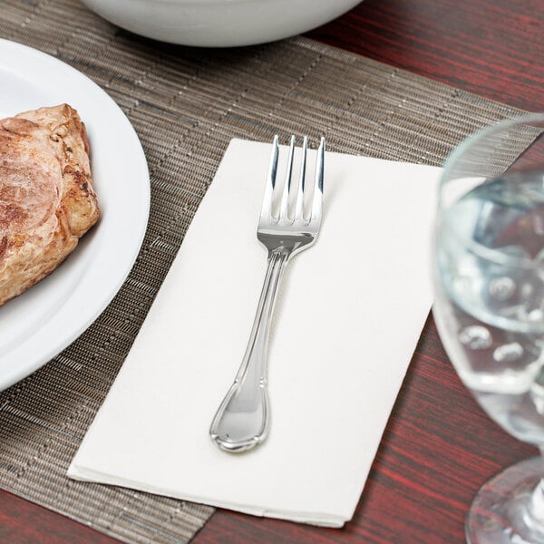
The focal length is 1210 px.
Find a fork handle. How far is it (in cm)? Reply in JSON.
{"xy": [251, 374], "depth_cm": 58.0}
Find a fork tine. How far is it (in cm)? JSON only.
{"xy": [318, 182], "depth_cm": 65.9}
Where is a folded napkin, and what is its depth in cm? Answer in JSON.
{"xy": [307, 346], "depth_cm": 59.7}
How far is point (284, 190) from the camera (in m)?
0.66
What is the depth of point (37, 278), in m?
0.62
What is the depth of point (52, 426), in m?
0.59
